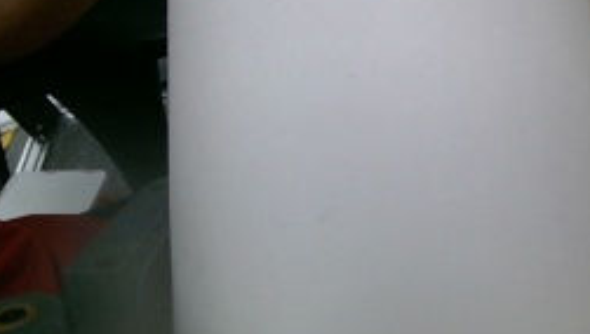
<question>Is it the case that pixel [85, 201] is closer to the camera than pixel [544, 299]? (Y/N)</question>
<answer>N.</answer>
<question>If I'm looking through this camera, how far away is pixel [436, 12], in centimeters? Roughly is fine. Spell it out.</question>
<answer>Six centimetres.</answer>
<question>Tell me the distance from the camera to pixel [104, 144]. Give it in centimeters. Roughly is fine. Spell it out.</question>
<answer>Fifty-three centimetres.</answer>
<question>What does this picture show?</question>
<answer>A plain, pale grey surface fills most of the view, with a dim, cluttered area on the left containing dark shapes, something red and a light flat piece.</answer>
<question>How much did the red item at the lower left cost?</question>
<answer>The photo can't show its price.</answer>
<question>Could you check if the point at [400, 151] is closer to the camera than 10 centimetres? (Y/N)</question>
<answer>Y.</answer>
